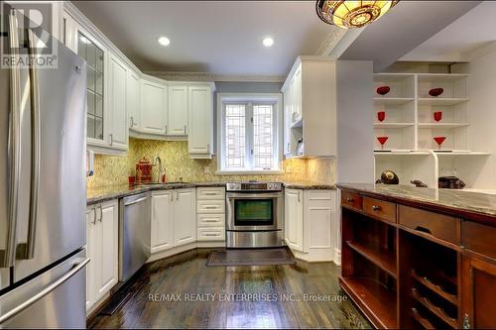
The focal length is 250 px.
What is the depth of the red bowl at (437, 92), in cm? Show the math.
Edge pixels: (428, 92), (443, 91)
Actual span: about 19.8 cm
Apparent span = sqrt((443 - 428)^2 + (92 - 91)^2) = 15 px
Depth = focal length * actual span / apparent span = 250 * 19.8 / 15 = 330.0 cm
